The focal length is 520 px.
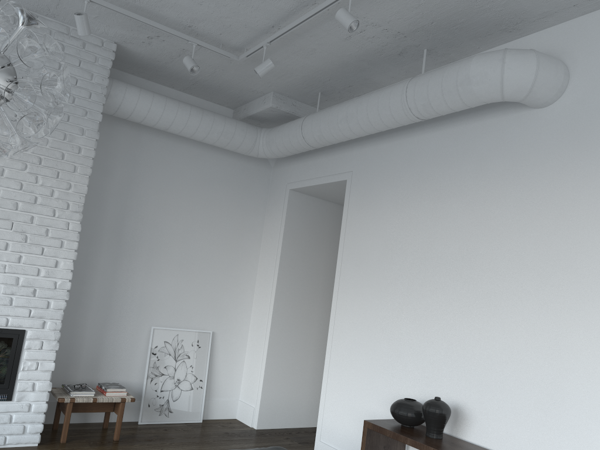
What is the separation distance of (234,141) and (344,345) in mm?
2212

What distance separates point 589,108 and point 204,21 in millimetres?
2610

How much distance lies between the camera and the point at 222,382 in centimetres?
539

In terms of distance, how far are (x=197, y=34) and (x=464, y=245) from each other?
99.6 inches

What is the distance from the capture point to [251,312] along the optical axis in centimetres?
561

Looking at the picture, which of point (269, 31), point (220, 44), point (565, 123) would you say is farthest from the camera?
point (220, 44)

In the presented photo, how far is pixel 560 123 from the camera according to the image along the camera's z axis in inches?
122

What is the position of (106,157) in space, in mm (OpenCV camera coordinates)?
(-1790, -626, 4803)

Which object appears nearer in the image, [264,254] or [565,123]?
[565,123]

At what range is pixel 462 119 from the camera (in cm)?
372

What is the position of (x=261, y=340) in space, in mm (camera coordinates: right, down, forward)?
(-402, 1188, 5363)

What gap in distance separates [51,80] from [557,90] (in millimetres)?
2736

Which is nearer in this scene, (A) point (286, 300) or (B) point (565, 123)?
(B) point (565, 123)

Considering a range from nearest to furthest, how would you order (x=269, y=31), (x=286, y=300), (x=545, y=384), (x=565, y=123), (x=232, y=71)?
(x=545, y=384), (x=565, y=123), (x=269, y=31), (x=232, y=71), (x=286, y=300)

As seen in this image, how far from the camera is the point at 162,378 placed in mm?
4958

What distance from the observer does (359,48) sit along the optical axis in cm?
387

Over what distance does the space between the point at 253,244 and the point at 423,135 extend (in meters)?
2.39

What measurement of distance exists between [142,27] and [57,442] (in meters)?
3.26

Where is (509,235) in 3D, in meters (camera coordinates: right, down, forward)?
(1.30, 0.06, 3.24)

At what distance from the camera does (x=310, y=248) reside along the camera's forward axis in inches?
220

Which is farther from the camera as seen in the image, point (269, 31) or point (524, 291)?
point (269, 31)

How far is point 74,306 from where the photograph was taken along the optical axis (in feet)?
15.1

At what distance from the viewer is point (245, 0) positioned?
3.43m
